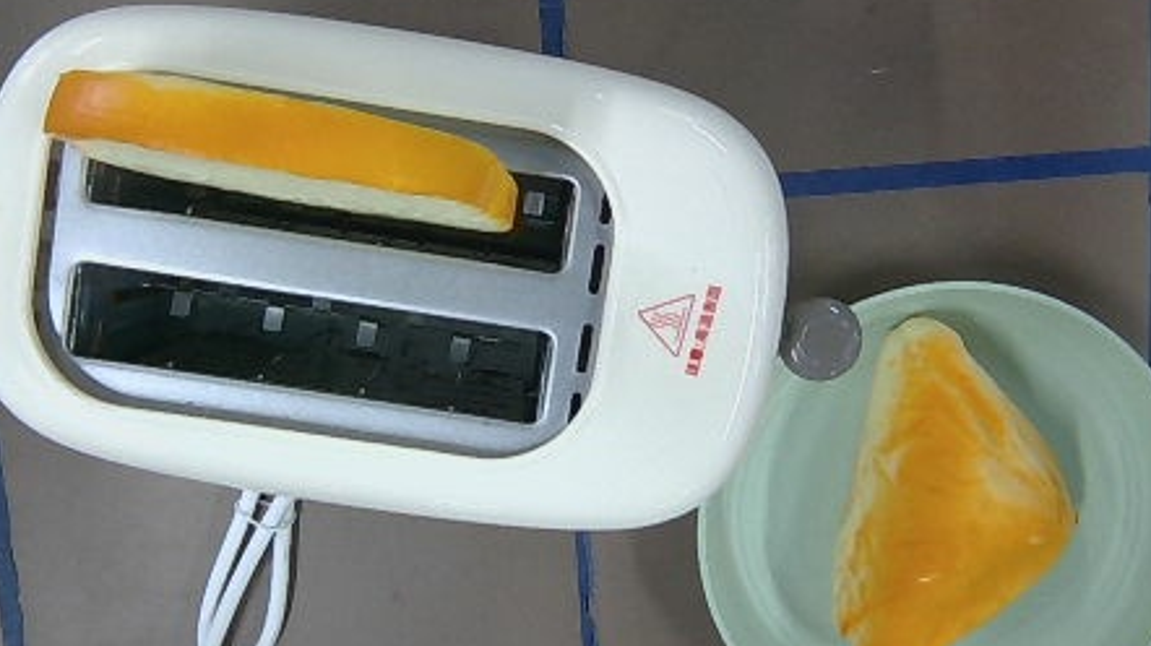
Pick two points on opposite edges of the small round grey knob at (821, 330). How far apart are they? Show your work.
Real span ~ 2.4 cm
Edges: (821, 298), (821, 381)
Span in pixels = 381 - 298 = 83 px
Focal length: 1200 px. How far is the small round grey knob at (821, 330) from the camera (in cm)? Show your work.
Distance from the camera = focal length * real span / span in pixels = 1200 * 2.4 / 83 = 34.7 cm
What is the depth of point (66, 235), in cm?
32.4
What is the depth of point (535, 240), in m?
0.334
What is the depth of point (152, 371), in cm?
33.0
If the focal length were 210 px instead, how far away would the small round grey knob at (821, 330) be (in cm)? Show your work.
Distance from the camera = focal length * real span / span in pixels = 210 * 2.4 / 83 = 6.1 cm
